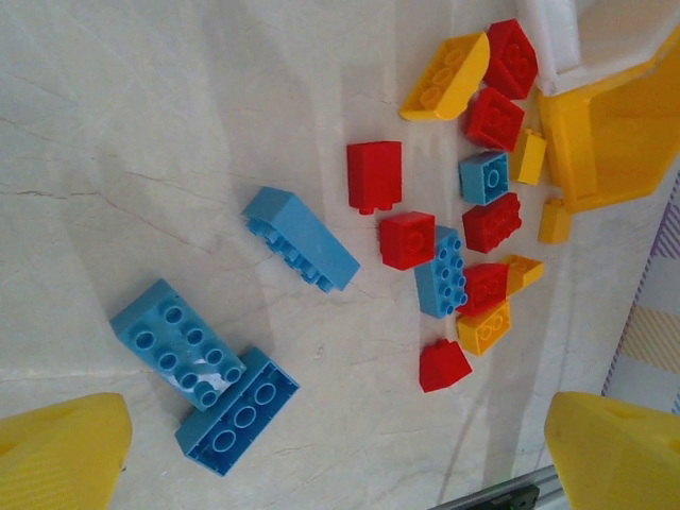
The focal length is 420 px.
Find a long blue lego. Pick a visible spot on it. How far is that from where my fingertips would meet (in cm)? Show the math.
Where the fingertips would meet: at (337, 414), depth ≈ 9.3 cm
Long blue lego: at (300, 237), depth ≈ 21.0 cm
Forward = object depth - fingertip depth = 21.0 - 9.3 = 11.7 cm
Right of the fingertips ≈ -1.8 cm
Down from the fingertips ≈ -4.5 cm
Total distance = √(forward² + right² + down²) = √(11.7² + (-1.8)² + (-4.5)²) = 12.7 cm
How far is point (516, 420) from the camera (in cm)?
49.0
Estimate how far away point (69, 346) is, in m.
0.19
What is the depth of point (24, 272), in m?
0.17
